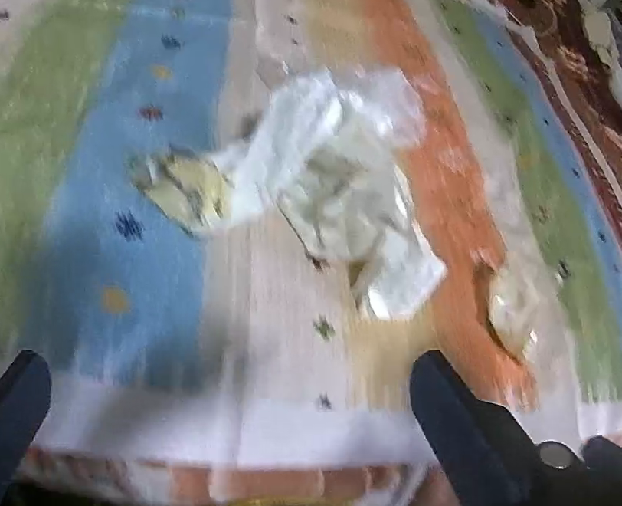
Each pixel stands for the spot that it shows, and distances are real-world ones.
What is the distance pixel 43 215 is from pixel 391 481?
12.46 inches

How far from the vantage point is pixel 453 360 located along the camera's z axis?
0.368 metres

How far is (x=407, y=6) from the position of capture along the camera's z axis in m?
0.722

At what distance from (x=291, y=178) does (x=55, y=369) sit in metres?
0.202

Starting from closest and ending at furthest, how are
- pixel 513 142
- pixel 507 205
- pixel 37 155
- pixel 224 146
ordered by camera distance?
pixel 37 155 → pixel 224 146 → pixel 507 205 → pixel 513 142

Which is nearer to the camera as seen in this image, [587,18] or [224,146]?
[224,146]

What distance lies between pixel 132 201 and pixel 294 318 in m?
0.144

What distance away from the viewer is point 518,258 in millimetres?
485

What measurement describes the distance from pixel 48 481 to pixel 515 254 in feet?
1.580

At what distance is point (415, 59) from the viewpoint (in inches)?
24.32

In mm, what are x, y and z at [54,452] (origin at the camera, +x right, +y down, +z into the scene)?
(-144, 120, 228)

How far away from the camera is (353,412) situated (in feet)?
1.015

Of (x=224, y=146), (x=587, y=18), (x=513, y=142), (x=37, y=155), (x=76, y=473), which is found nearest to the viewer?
(x=76, y=473)

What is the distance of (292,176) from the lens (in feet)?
1.089

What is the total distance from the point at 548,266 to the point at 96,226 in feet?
1.537

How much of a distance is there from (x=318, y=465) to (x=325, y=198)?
0.188 m

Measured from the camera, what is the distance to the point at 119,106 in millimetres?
364

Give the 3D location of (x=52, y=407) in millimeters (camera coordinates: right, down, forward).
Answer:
(-145, 92, 230)

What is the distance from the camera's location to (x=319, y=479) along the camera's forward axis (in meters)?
0.295

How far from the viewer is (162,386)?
0.266 metres

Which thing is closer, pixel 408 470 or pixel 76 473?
pixel 76 473

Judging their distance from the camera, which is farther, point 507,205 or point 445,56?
point 445,56

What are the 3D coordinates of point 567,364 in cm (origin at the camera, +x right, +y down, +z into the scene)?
(27.0, 11.5, 42.9)
